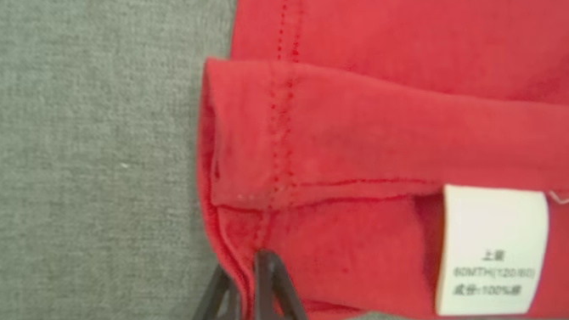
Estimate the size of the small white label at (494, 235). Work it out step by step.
True size ~ 3.0 cm
Endpoints: (489, 314), (497, 189)
Apparent size = sqrt((497 - 489)**2 + (314 - 189)**2) = 125 px
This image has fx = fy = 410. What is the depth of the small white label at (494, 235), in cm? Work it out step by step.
Distance = focal length * true size / apparent size = 410 * 3.0 / 125 = 9.8 cm
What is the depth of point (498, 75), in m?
0.11
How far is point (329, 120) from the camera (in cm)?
9.2
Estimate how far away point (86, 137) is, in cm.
9.3
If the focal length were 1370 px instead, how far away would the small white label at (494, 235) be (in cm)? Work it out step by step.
Distance = focal length * true size / apparent size = 1370 * 3.0 / 125 = 32.9 cm
